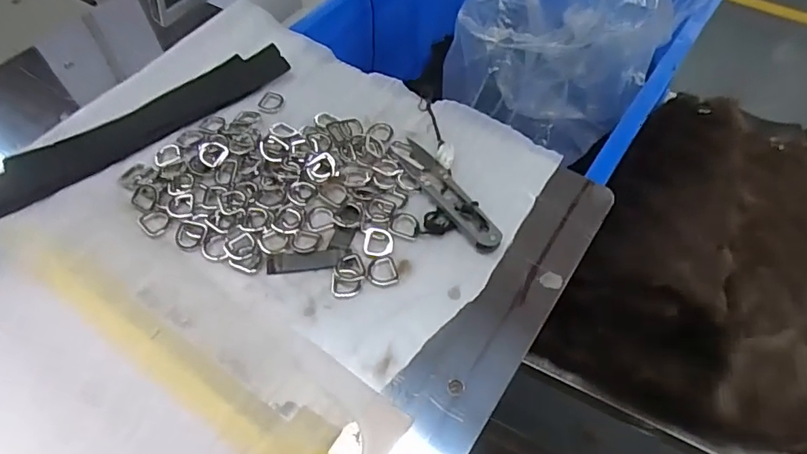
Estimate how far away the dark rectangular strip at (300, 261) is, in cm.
31.9
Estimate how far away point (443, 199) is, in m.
0.340
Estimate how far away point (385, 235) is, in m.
0.323
